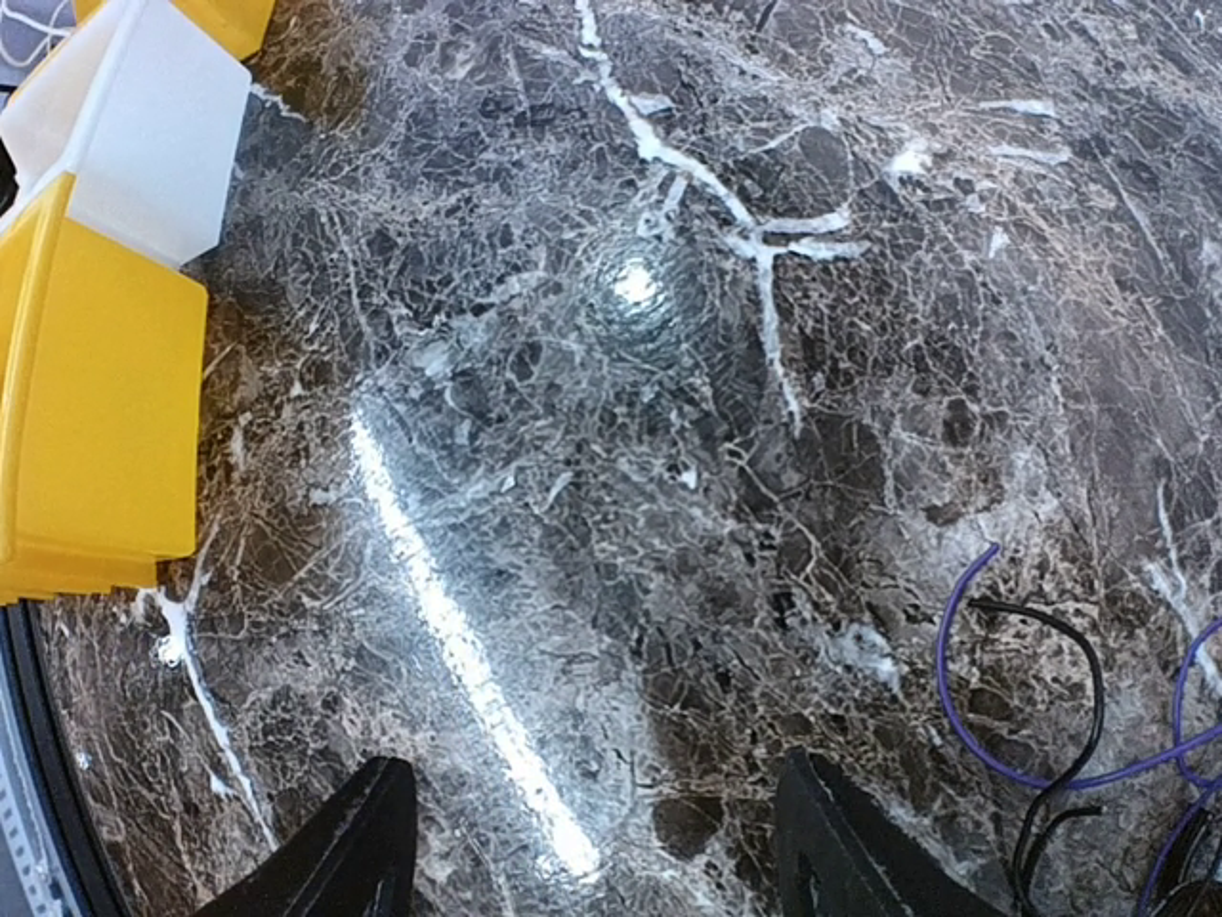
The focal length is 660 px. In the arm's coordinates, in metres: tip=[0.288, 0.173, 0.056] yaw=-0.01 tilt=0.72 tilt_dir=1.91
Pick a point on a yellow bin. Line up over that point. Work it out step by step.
Yellow bin: at (100, 323)
Spot straight below the gripper: (656, 737)
Error right in the image ≈ -0.160 m
Error up in the image ≈ 0.107 m
Image right, in the arm's axes = (cos(yaw), sin(yaw)) = (cos(-0.01), sin(-0.01)) = (1.000, -0.010)
Image up, in the arm's axes = (-sin(yaw), cos(yaw)) = (0.010, 1.000)
Move = error right * image right + error up * image up = -0.160 * (1.000, -0.010) + 0.107 * (0.010, 1.000) = (-0.159, 0.109) m
Target = tip + move = (0.288, 0.173) + (-0.159, 0.109) = (0.129, 0.282) m
Distance to move = sqrt((-0.159)^2 + 0.109^2) = 0.193 m
Lined up before moving (within 0.02 m)? 0.193 >= 0.02, so no
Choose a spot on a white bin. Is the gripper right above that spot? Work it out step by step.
White bin: at (134, 109)
Spot straight below the gripper: (656, 737)
Error right in the image ≈ -0.168 m
Error up in the image ≈ 0.191 m
Image right, in the arm's axes = (cos(yaw), sin(yaw)) = (cos(-0.01), sin(-0.01)) = (1.000, -0.010)
Image up, in the arm's axes = (-sin(yaw), cos(yaw)) = (0.010, 1.000)
Move = error right * image right + error up * image up = -0.168 * (1.000, -0.010) + 0.191 * (0.010, 1.000) = (-0.166, 0.193) m
Target = tip + move = (0.288, 0.173) + (-0.166, 0.193) = (0.122, 0.366) m
Distance to move = sqrt((-0.166)^2 + 0.193^2) = 0.255 m
Lined up (within 0.02 m)? 0.255 >= 0.02, so no
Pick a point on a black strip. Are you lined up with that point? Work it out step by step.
Black strip: at (86, 868)
Spot straight below the gripper: (656, 737)
Error right in the image ≈ -0.256 m
Error up in the image ≈ -0.106 m
Image right, in the arm's axes = (cos(yaw), sin(yaw)) = (cos(-0.01), sin(-0.01)) = (1.000, -0.010)
Image up, in the arm's axes = (-sin(yaw), cos(yaw)) = (0.010, 1.000)
Move = error right * image right + error up * image up = -0.256 * (1.000, -0.010) + (-0.106) * (0.010, 1.000) = (-0.257, -0.103) m
Target = tip + move = (0.288, 0.173) + (-0.257, -0.103) = (0.031, 0.070) m
Distance to move = sqrt((-0.257)^2 + (-0.103)^2) = 0.277 m
Lined up (within 0.02 m)? 0.277 >= 0.02, so no
